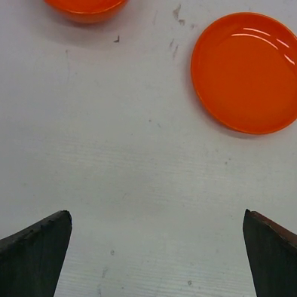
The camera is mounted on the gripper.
hmm, the orange plate at 251,72... left of my hand or right?
My answer: right.
Forward gap along the gripper's pointing direction between gripper tips and the orange plate at 251,72?
Looks like 25.9 cm.
